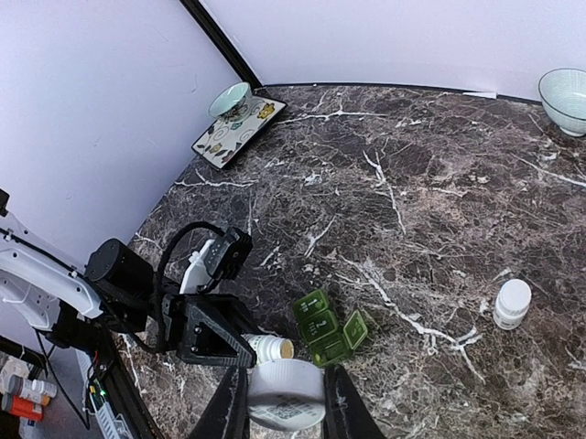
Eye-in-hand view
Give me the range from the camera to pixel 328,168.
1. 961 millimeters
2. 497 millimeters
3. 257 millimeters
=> 2.
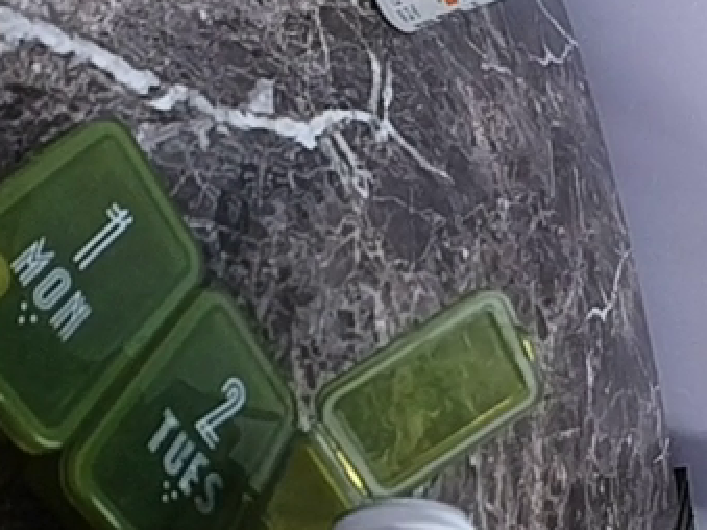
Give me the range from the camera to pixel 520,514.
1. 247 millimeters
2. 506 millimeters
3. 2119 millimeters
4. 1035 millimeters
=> 1.
